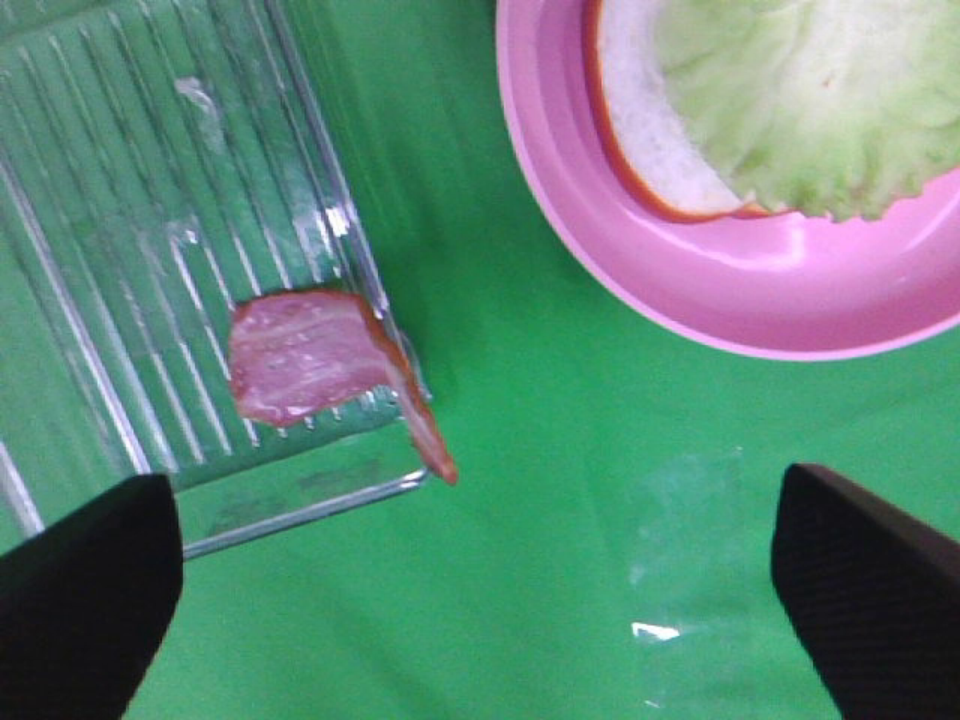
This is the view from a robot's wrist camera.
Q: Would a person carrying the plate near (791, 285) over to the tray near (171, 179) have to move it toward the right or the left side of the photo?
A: Left
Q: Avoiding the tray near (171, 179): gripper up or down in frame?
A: Down
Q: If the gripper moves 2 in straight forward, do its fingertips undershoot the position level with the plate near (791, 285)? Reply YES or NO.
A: YES
